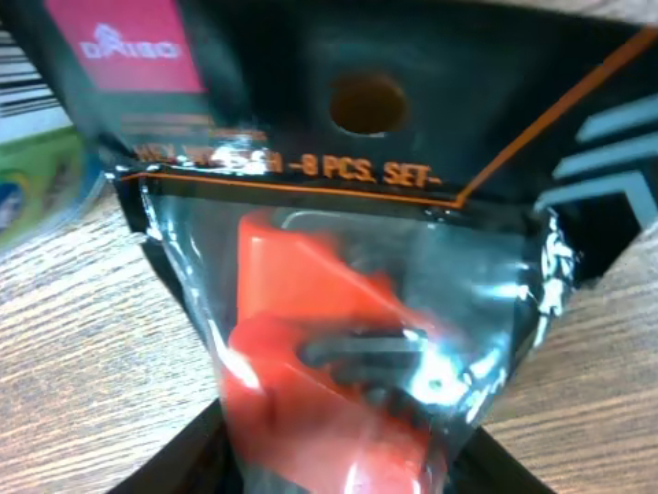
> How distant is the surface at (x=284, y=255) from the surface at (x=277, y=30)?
~3.3 centimeters
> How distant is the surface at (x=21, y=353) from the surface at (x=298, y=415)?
~7.7 centimeters
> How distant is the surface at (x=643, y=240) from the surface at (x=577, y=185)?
~1.9 centimeters
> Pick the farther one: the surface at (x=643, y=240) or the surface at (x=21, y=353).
the surface at (x=21, y=353)
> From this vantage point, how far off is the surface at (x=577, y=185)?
~6.8 centimeters
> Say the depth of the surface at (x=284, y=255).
~7.0 centimeters
